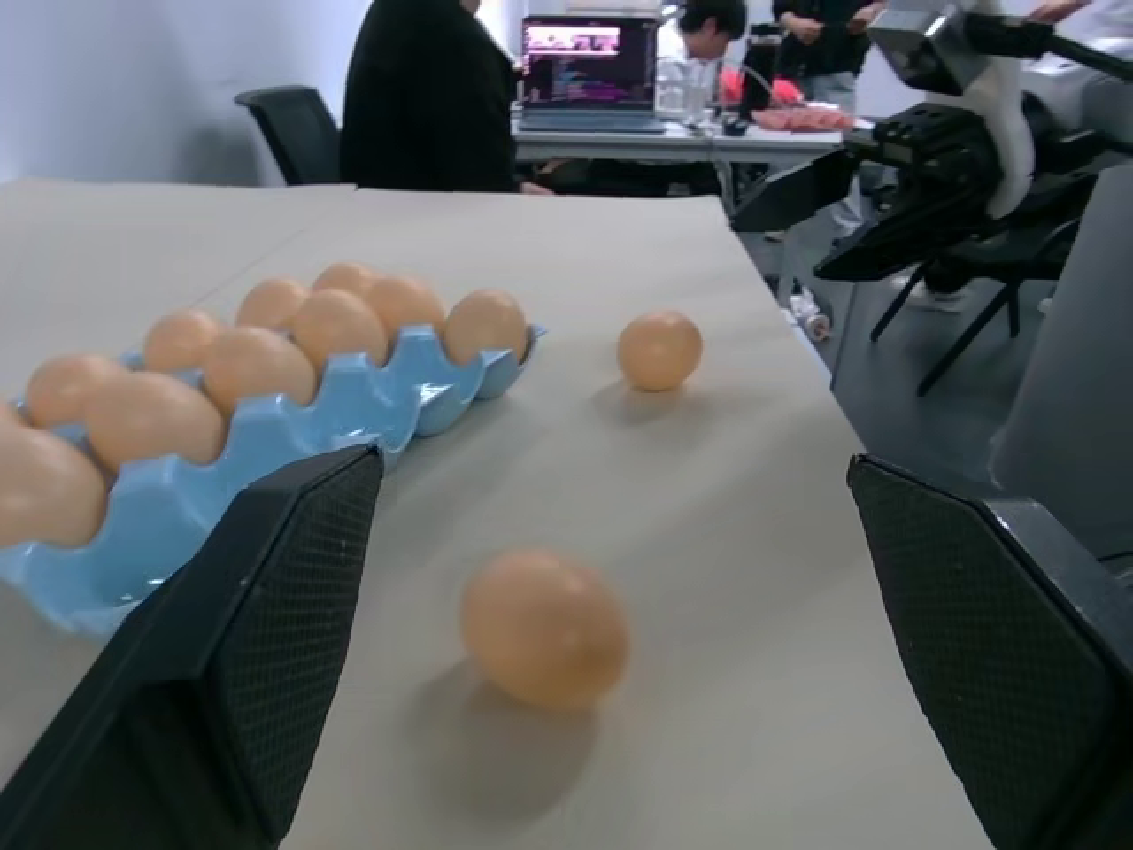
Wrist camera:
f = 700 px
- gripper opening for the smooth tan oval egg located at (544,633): 5 centimetres
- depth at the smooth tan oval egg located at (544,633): 18 centimetres
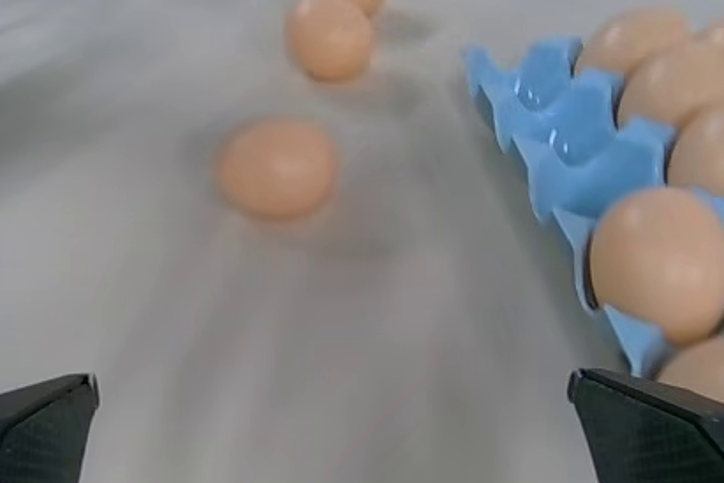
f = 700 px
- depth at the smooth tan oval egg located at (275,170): 27 centimetres
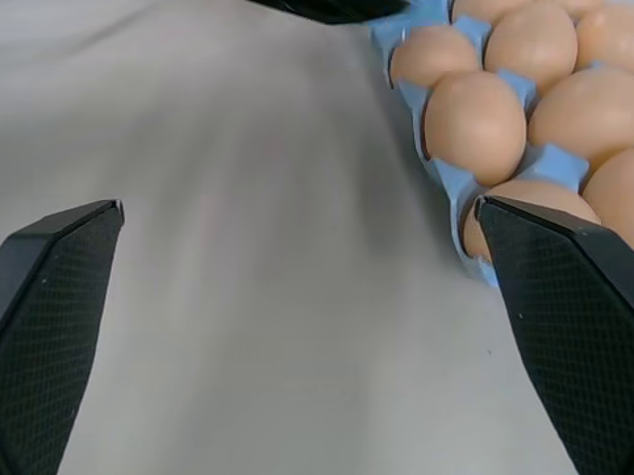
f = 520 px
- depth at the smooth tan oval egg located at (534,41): 24 centimetres
